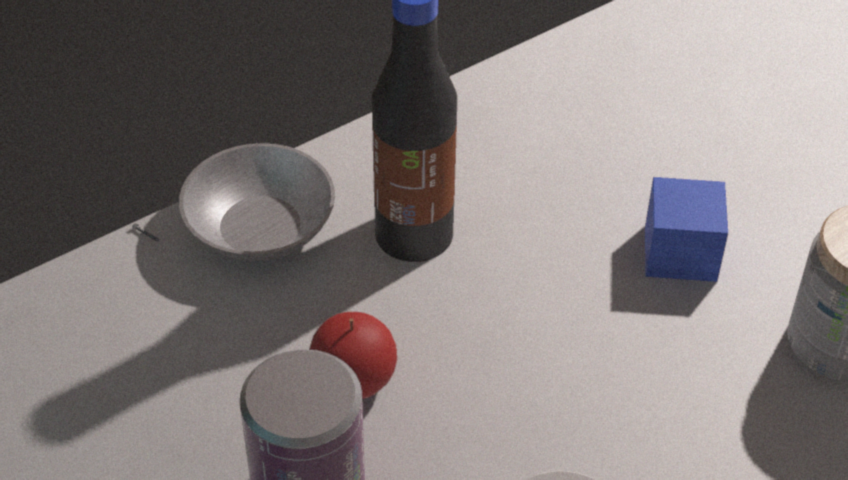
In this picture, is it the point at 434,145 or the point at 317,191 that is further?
the point at 317,191

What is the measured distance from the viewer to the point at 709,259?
43.37 inches

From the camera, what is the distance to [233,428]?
1026 mm

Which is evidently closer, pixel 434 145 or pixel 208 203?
pixel 434 145

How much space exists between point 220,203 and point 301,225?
0.217 feet

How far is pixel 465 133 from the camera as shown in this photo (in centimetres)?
122.7

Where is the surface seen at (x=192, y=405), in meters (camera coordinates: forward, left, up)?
(1.039, 0.159, -0.114)

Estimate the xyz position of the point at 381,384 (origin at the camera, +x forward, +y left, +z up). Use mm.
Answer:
(1020, 29, -98)

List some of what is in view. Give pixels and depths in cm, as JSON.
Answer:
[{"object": "cube", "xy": [686, 229], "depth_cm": 108.2}, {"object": "bottle", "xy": [414, 139], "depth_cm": 103.8}]

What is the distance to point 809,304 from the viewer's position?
1.027 meters

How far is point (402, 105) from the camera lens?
102.4 centimetres

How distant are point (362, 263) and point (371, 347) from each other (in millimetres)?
133

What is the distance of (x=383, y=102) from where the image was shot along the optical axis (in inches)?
40.63

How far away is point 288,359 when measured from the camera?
3.040ft

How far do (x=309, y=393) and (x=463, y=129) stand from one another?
0.383 metres

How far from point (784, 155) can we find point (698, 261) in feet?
0.535

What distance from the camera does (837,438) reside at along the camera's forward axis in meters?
1.024

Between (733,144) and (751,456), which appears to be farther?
(733,144)
